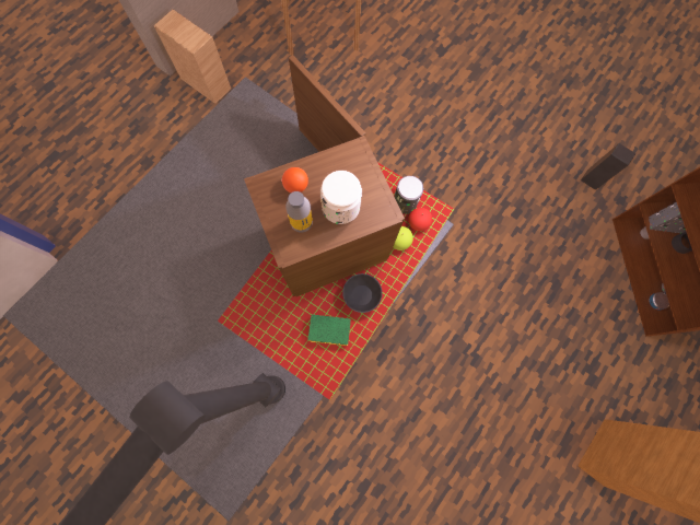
Query: Work out how far the ball at (294, 179) is from the camera's viewpoint. Answer in metres. Reply in plain English.
Result: 0.9 metres.
Query: Estimate the true distance between the surface at (264, 85) and the ball at (294, 179). Answer in metres. Reply in plain English.
Result: It comes to 1.8 metres.
Query: Let me know the depth of the jar at (340, 197). Answer in metres. Reply in plain English.
Result: I'd estimate 0.9 metres.
Query: What's the range from the camera to the bowl at (362, 293), in metres? Reply in plain English.
Result: It's 1.2 metres away.
